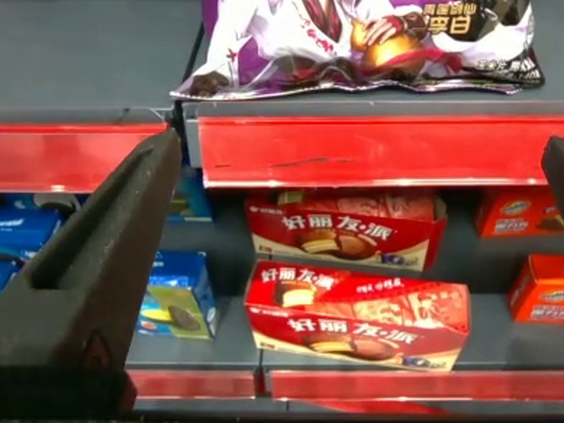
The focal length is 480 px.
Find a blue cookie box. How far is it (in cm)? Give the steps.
Position in the image: (9, 233)
Edge pixels: (12, 256), (14, 208)
Size in pixels = sqrt((14 - 12)^2 + (256 - 208)^2) = 48 px
Physical size: about 5.5 cm
Depth = focal length * physical size / size in pixels = 480 * 5.5 / 48 = 55.0 cm
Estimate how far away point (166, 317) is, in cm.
52.2
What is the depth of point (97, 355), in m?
0.074
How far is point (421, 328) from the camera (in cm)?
47.0
